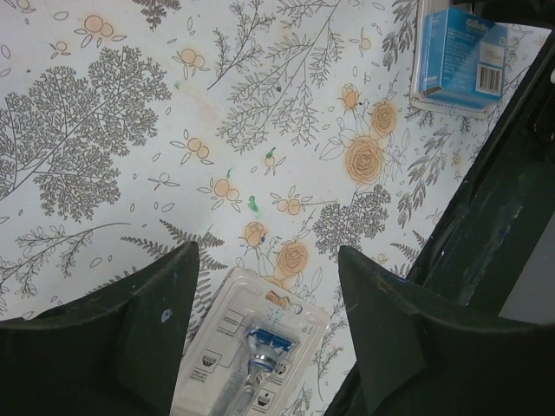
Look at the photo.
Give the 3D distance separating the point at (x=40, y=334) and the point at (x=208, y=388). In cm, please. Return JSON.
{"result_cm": 24.8}
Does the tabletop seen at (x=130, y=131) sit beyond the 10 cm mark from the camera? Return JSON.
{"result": true}
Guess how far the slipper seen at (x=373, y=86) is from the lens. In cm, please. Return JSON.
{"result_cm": null}
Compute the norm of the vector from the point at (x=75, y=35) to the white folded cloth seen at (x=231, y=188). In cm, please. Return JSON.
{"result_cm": null}
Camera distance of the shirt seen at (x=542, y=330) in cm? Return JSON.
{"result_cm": null}
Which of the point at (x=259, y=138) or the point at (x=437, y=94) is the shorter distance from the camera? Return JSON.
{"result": "point at (x=259, y=138)"}
